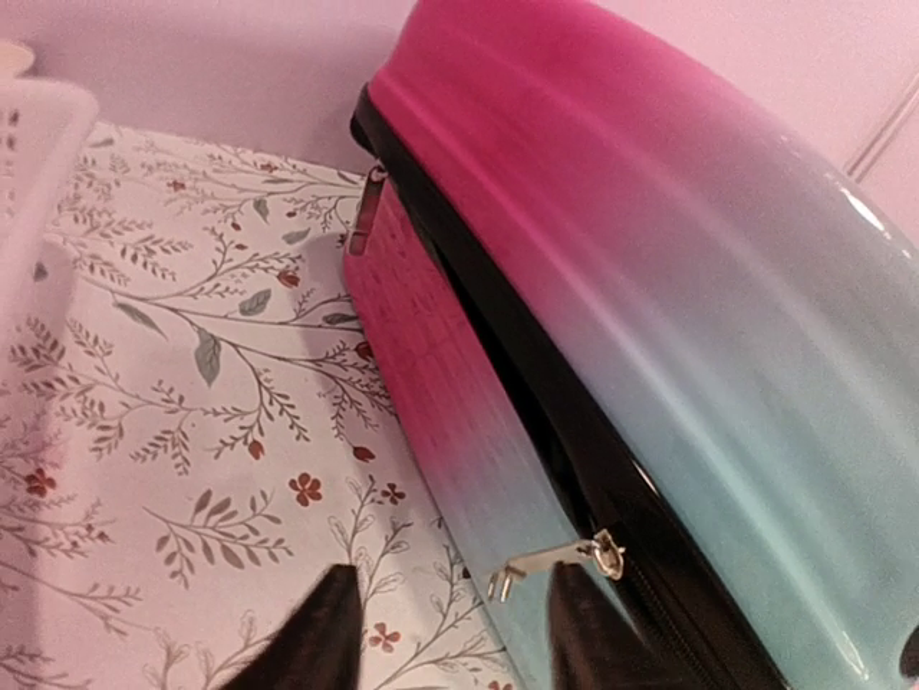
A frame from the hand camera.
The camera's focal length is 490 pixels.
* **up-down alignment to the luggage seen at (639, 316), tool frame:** Up: 1.4 inches.
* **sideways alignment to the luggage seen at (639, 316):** Right: 2.1 inches.
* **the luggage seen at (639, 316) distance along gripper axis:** 2.4 inches.
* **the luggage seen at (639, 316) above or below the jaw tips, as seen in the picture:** Above.
